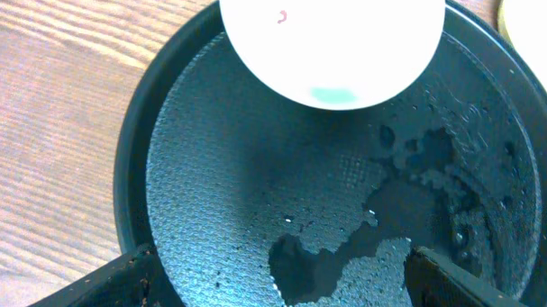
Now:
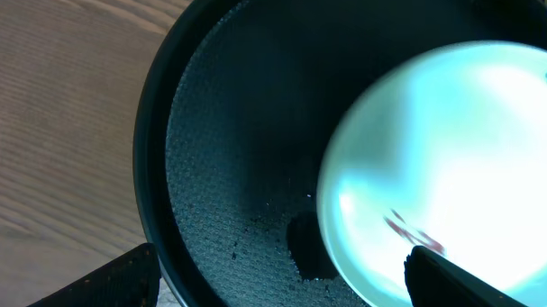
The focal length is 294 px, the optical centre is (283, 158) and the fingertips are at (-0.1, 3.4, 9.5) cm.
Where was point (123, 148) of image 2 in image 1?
[105, 179]
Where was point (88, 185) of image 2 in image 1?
[68, 217]
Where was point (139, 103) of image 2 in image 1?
[121, 124]
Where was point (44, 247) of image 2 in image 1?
[23, 283]
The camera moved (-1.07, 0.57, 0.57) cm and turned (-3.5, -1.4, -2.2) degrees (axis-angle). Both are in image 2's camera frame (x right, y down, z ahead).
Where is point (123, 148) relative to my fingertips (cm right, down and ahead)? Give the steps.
Same point in image 1: (105, 179)
Lens distortion: small
Without the rotation = (105, 179) rotated by (3.5, 1.4, 2.2) degrees = (115, 154)
Shift in x = 115 - 123 = -8 px, too small to triangulate
Depth ≈ 22.8 cm
Right of the camera = (x - centre x) · depth / focal length = (123 - 283) · 22.8 / 294 = -12.4 cm
Down from the camera = (y - centre y) · depth / focal length = (148 - 158) · 22.8 / 294 = -0.8 cm
From the fingertips = (right, down, depth) - fingertips = (-12.4, -0.8, 22.8) - (-0.1, 3.4, 9.5) = (-12.3, -4.2, 13.3) cm
Is that point where the fingertips would close? no
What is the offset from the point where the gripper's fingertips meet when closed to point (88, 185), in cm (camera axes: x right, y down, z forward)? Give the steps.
Same point in image 1: (68, 217)
Lens distortion: small
Without the rotation = (68, 217) rotated by (3.5, 1.4, 2.2) degrees = (79, 190)
Shift in x = 79 - 88 = -9 px, too small to triangulate
Depth ≈ 22.2 cm
Right of the camera ≈ -14.9 cm
Down from the camera ≈ 2.1 cm
From the fingertips = (right, down, depth) - fingertips = (-14.9, 2.1, 22.2) - (-0.1, 3.4, 9.5) = (-14.8, -1.3, 12.7) cm
Is that point where the fingertips would close? no
